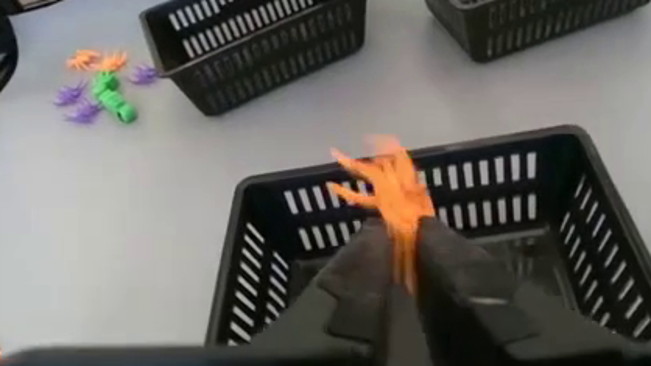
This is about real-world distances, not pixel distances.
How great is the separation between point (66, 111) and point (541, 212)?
378mm

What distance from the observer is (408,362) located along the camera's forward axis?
21.0cm

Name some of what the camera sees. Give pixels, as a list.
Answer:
- orange spider-like trinket (379, 181)

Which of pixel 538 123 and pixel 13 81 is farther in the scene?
pixel 13 81

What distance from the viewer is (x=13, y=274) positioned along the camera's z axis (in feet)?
1.015

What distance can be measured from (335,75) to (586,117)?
0.555 ft

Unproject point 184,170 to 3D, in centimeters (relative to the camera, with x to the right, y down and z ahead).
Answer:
(-9.2, -0.9, 33.5)

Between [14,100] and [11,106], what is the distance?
0.011m

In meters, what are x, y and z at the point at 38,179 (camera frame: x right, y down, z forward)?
(-0.204, -0.003, 0.368)

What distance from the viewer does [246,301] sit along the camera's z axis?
210mm

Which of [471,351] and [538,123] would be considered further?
[538,123]

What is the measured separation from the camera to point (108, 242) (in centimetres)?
30.8

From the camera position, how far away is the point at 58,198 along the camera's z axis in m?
0.348

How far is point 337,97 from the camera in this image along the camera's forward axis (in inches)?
13.58

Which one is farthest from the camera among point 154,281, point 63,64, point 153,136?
point 63,64

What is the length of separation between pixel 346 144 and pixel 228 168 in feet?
0.254

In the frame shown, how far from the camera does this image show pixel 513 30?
310mm

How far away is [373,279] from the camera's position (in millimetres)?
76
